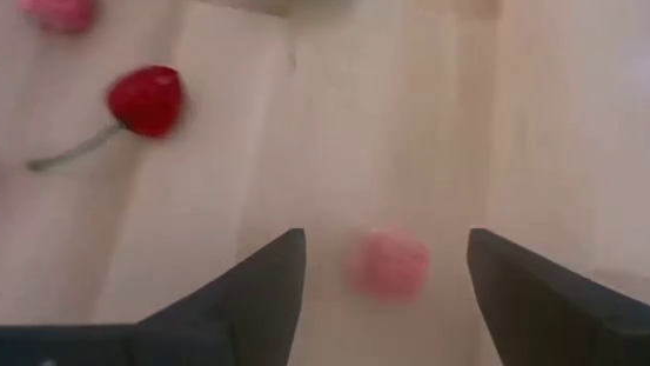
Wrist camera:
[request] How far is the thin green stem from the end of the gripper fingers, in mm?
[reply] 132mm.
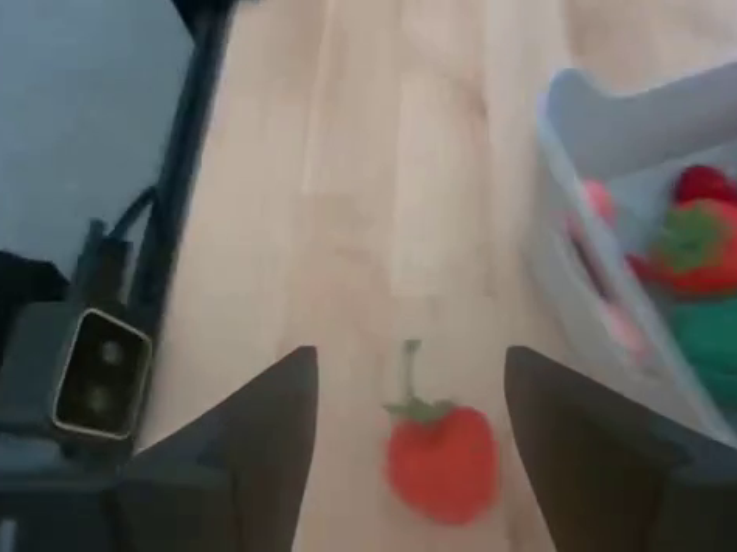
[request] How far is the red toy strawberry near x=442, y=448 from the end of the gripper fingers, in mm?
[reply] 66mm.
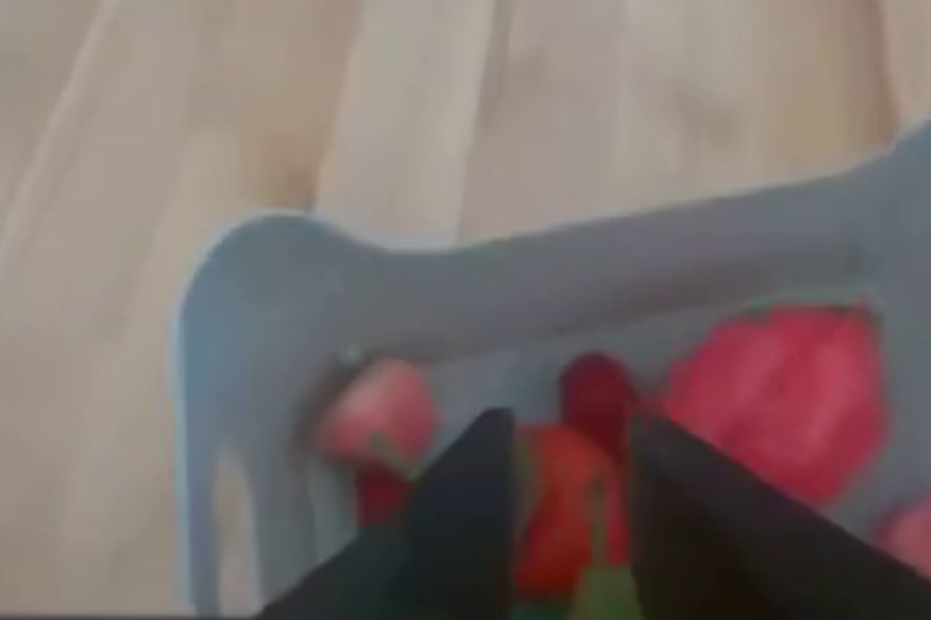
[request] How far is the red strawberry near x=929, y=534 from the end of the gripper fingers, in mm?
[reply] 131mm.
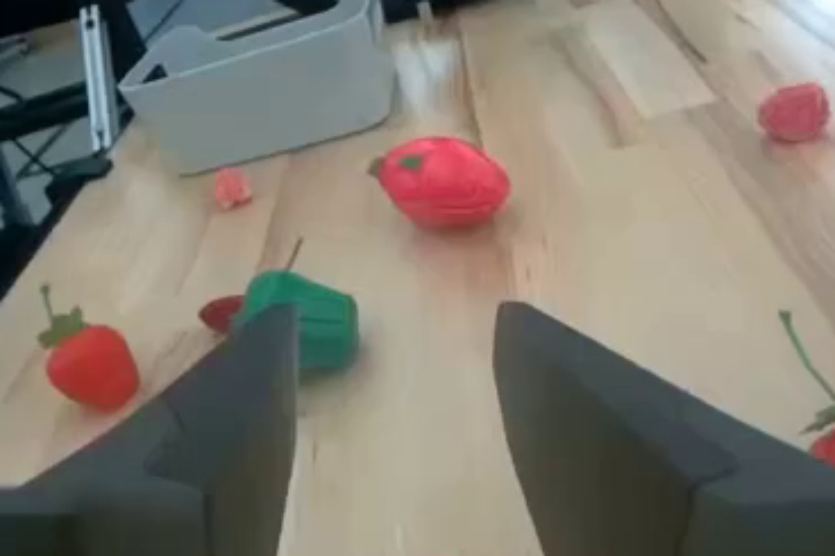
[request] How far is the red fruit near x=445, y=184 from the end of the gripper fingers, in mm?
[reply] 264mm.
